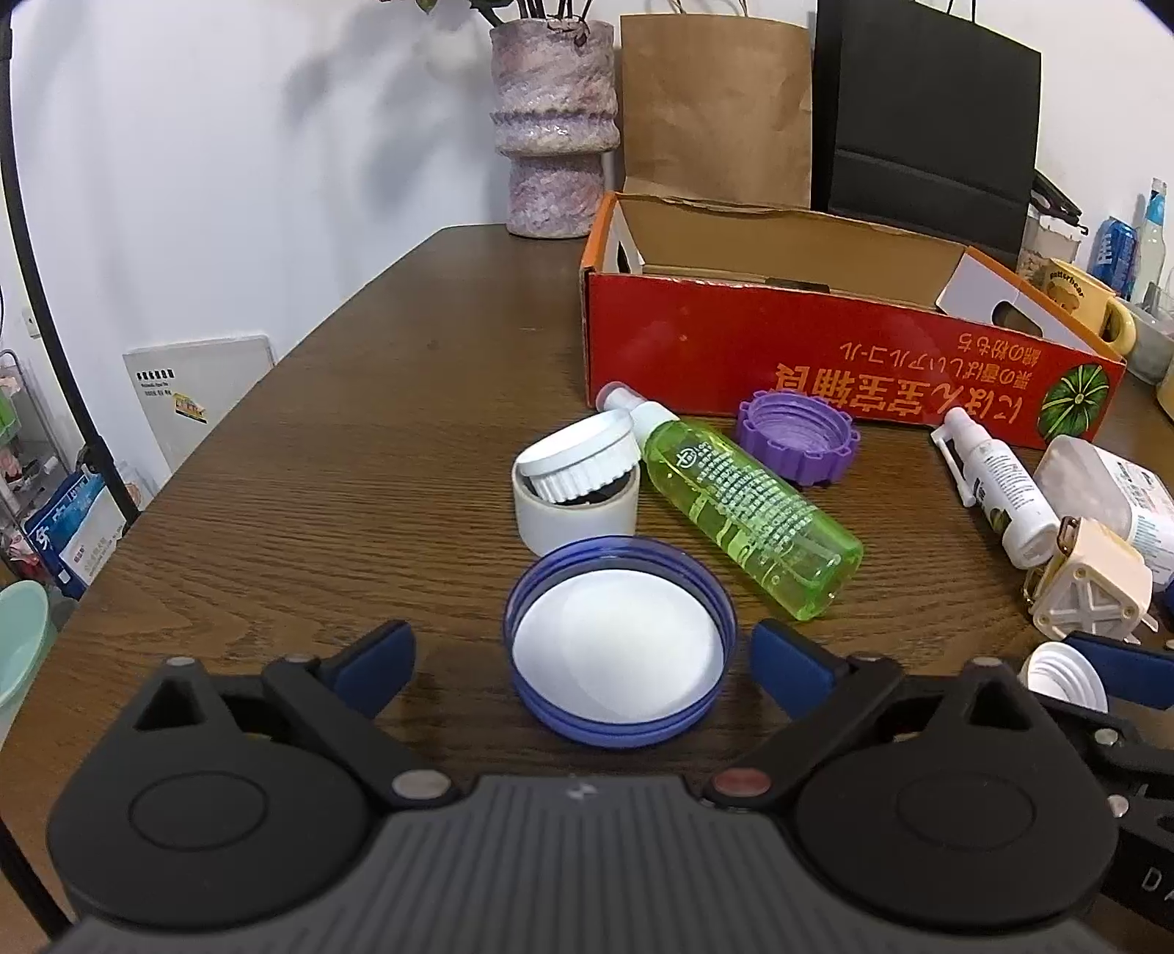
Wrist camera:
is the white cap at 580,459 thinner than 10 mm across Nope
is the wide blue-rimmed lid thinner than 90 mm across Yep
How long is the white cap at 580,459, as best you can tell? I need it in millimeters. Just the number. 36
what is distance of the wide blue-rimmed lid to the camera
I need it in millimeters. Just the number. 159
